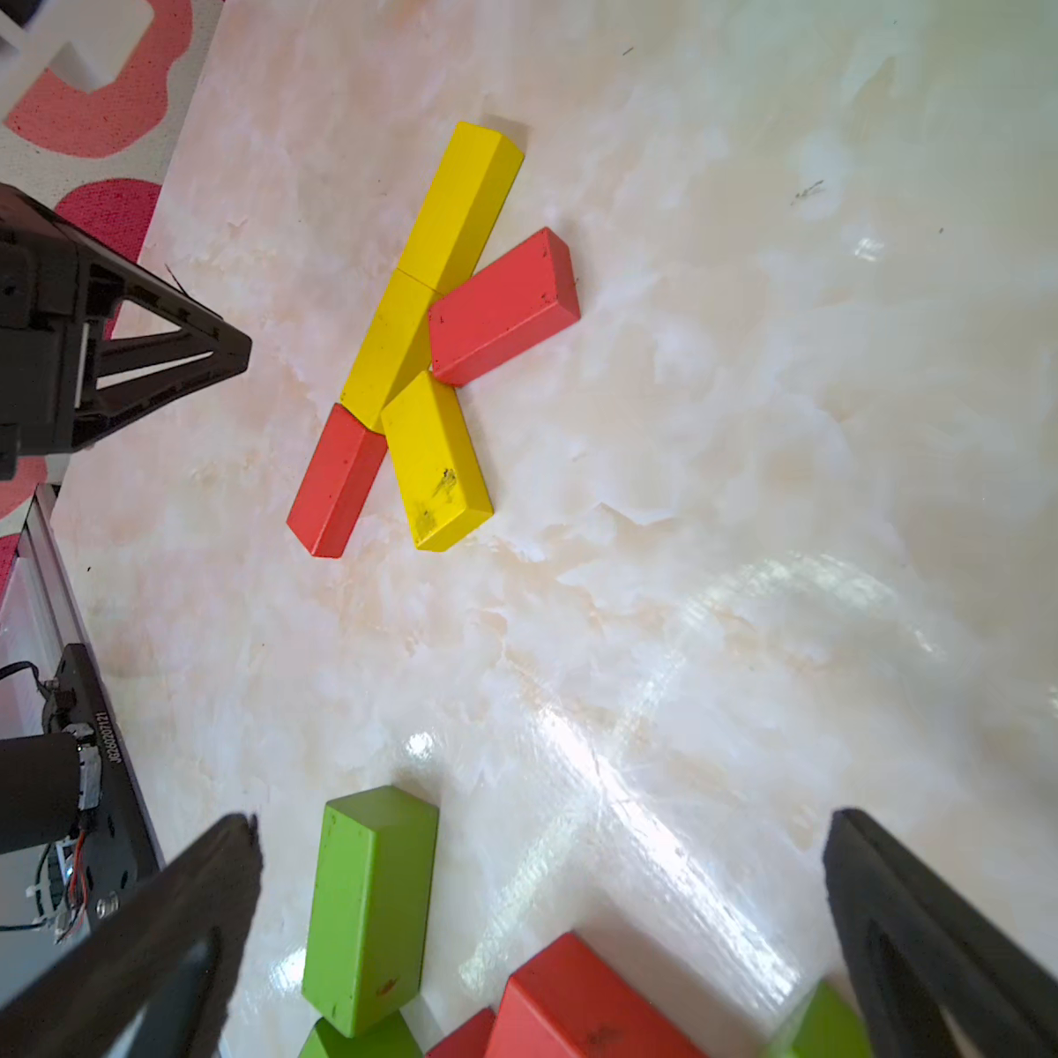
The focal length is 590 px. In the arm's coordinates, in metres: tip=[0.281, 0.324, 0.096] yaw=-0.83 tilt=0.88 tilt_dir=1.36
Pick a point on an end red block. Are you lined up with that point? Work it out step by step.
End red block: at (574, 1011)
Spot straight below the gripper: (717, 769)
Gap right in the picture: about -0.035 m
Gap up in the picture: about -0.057 m
Picture right, in the arm's axes = (cos(yaw), sin(yaw)) = (cos(-0.83), sin(-0.83)) = (0.675, -0.738)
Picture up, in the arm's axes = (-sin(yaw), cos(yaw)) = (0.738, 0.675)
Move = gap right * picture right + gap up * picture up = -0.035 * (0.675, -0.738) + (-0.057) * (0.738, 0.675) = (-0.066, -0.013) m
Target = tip + move = (0.281, 0.324) + (-0.066, -0.013) = (0.215, 0.311) m
Distance to move = sqrt((-0.066)^2 + (-0.013)^2) = 0.067 m
Lined up (within 0.02 m)? 0.067 >= 0.02, so no
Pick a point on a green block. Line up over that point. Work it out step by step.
Green block: at (381, 824)
Spot straight below the gripper: (717, 769)
Gap right in the picture: about -0.111 m
Gap up in the picture: about -0.025 m
Picture right, in the arm's axes = (cos(yaw), sin(yaw)) = (cos(-0.83), sin(-0.83)) = (0.675, -0.738)
Picture up, in the arm's axes = (-sin(yaw), cos(yaw)) = (0.738, 0.675)
Move = gap right * picture right + gap up * picture up = -0.111 * (0.675, -0.738) + (-0.025) * (0.738, 0.675) = (-0.093, 0.065) m
Target = tip + move = (0.281, 0.324) + (-0.093, 0.065) = (0.188, 0.389) m
Distance to move = sqrt((-0.093)^2 + 0.065^2) = 0.113 m
Lined up already (within 0.02 m)? 0.113 >= 0.02, so no
